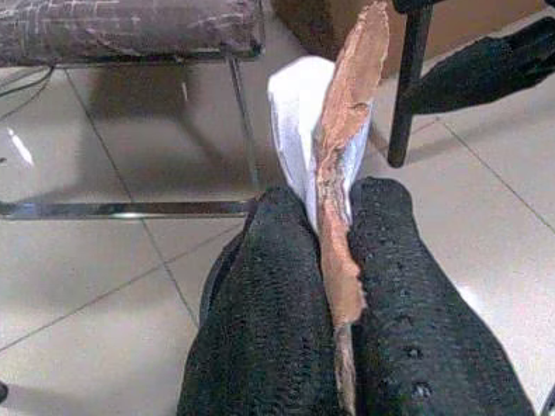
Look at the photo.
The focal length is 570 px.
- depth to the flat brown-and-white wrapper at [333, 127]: 8.7 centimeters
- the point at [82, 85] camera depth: 109.8 centimeters
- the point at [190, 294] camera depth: 87.0 centimeters
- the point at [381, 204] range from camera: 8.1 centimeters
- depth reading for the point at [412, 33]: 73.7 centimeters
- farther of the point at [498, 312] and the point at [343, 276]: the point at [498, 312]
